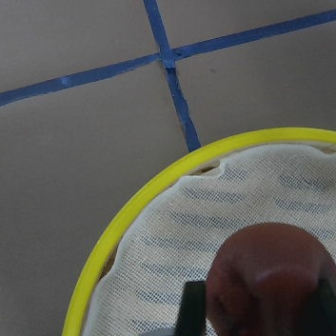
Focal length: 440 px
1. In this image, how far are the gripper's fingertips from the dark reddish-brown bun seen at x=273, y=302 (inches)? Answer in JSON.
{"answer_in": 0.7}
